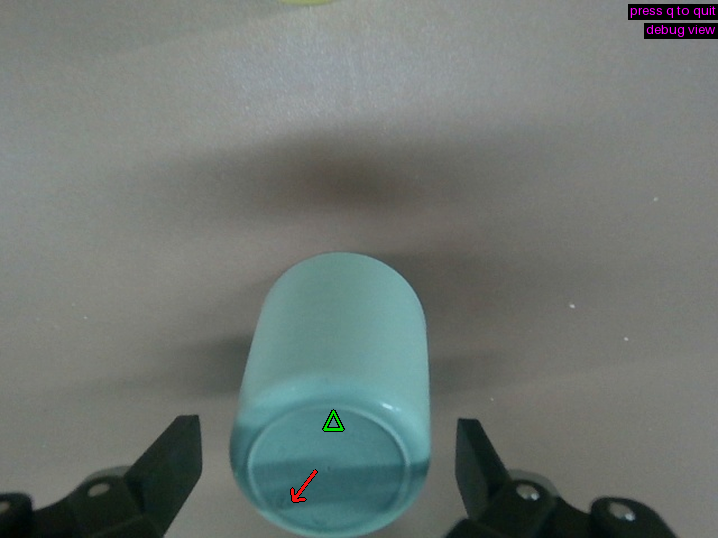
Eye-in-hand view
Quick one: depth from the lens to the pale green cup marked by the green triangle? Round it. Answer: Approximately 0.11 meters.
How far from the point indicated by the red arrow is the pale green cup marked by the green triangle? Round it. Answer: Approximately 0.03 meters.
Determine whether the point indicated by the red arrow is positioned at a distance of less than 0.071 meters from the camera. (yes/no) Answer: no
